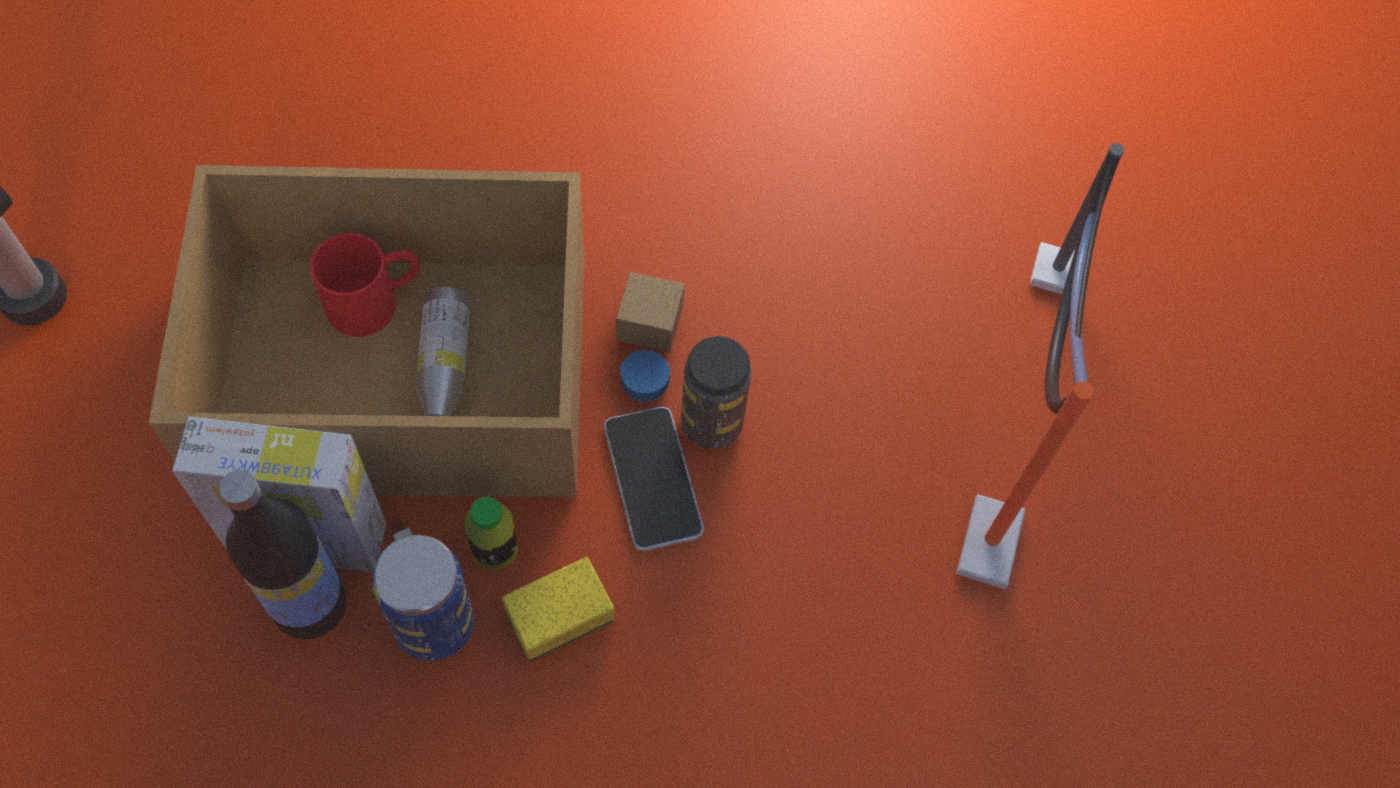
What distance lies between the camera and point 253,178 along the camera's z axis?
1508 mm

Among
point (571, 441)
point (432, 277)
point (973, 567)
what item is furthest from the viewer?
point (432, 277)

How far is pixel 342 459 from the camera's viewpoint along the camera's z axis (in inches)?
51.55

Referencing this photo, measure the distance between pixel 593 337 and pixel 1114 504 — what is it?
23.71 inches

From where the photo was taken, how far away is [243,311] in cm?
161.9

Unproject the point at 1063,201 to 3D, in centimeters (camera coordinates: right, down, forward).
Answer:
(43.9, -23.3, 174.0)

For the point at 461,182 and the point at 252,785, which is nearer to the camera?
the point at 252,785

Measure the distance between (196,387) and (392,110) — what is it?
462 millimetres

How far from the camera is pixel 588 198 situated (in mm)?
1712

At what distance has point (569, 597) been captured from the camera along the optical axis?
1444mm

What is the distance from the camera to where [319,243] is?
161.9 centimetres

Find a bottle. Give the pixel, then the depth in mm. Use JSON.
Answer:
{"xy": [442, 350], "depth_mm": 1549}

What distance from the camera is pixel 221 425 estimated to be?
1319mm

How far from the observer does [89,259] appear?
1644mm

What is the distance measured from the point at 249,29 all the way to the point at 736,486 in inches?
33.88

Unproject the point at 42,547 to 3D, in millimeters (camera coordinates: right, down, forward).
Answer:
(-678, 158, 1485)

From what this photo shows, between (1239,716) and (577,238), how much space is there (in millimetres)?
832

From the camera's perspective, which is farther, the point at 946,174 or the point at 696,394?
the point at 946,174
